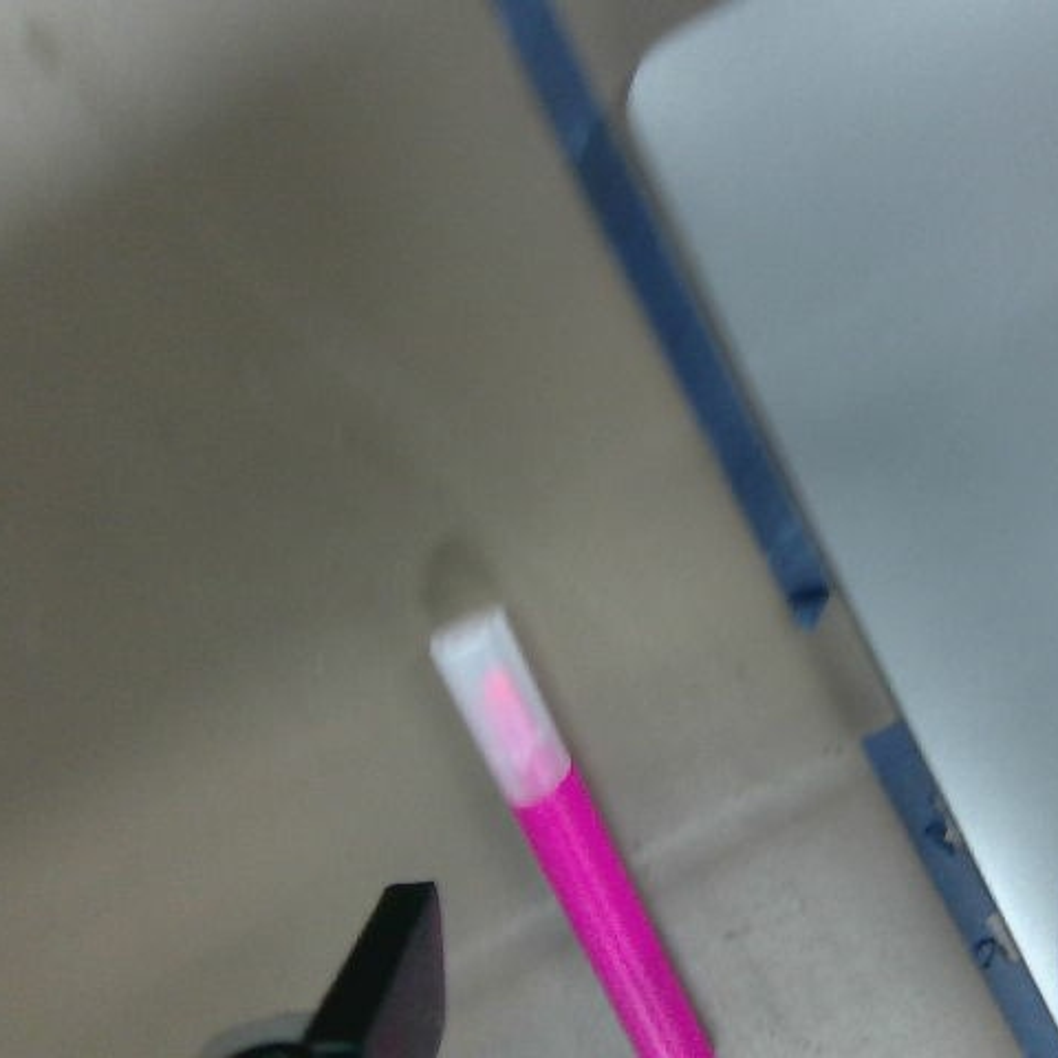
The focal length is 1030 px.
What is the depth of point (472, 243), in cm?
17.9
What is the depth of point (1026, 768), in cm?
22.0
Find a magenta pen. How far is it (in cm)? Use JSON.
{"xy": [477, 655], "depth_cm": 20.3}
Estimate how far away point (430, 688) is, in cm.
20.4
